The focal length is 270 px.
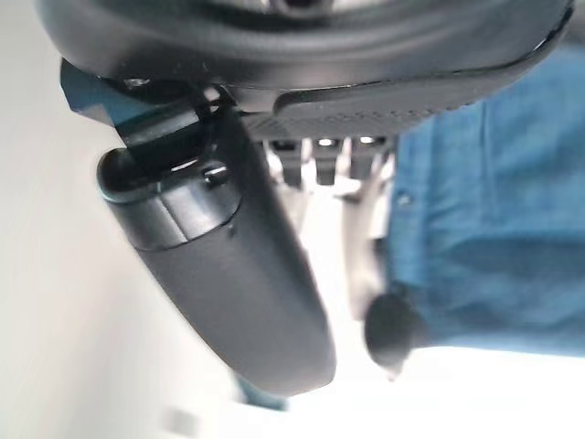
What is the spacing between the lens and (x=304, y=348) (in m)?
0.092

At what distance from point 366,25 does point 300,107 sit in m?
0.025

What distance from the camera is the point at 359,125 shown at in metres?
0.080

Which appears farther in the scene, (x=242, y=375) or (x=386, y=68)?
(x=242, y=375)

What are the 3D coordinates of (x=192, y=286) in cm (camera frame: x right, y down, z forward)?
(-2.4, 1.4, 6.8)

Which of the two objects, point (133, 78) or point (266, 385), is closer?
point (133, 78)

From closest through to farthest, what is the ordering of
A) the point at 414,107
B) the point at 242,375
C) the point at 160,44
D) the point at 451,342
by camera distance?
the point at 160,44 → the point at 414,107 → the point at 242,375 → the point at 451,342

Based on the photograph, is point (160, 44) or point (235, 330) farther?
point (235, 330)

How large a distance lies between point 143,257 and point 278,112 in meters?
0.047

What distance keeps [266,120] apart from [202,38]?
0.036 metres

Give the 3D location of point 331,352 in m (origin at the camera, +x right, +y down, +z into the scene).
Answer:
(0.015, 0.048, 0.106)

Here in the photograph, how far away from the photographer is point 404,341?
0.219 metres

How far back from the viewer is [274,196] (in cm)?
7.7

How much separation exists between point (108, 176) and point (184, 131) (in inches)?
0.77

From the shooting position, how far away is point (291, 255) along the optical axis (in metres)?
0.079

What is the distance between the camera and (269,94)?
0.202 ft

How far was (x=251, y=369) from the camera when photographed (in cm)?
9.1

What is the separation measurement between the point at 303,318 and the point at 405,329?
0.170 m

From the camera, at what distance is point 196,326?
78mm

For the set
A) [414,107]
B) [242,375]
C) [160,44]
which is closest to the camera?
[160,44]

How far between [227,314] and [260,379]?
3.6 centimetres

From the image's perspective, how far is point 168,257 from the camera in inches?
2.44

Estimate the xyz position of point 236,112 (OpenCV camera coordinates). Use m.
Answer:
(-0.013, -0.027, 0.065)
